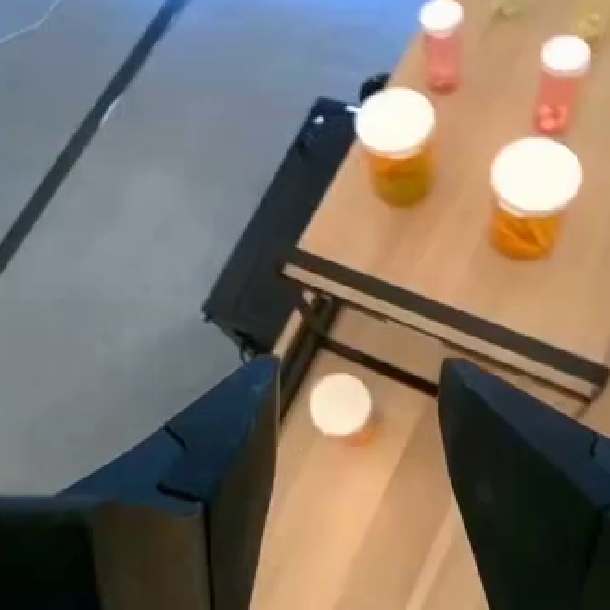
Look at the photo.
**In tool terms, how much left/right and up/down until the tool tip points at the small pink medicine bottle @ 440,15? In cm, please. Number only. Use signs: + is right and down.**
+7.7, -8.6

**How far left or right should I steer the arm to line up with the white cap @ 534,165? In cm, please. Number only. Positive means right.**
+11.3

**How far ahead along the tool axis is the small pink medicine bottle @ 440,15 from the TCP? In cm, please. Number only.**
33.3

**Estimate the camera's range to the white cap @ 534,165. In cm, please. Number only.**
32.5

